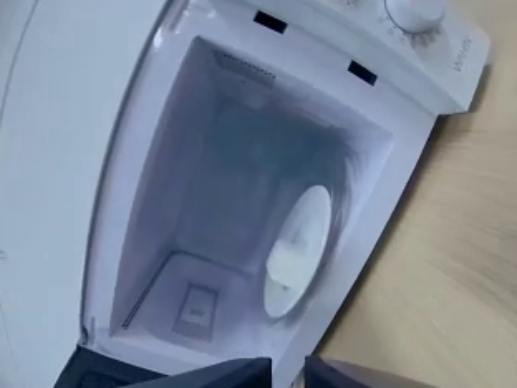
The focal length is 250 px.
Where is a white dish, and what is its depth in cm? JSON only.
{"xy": [299, 249], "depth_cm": 26.3}
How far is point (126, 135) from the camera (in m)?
0.152
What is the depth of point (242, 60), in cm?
16.5
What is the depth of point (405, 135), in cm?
19.1
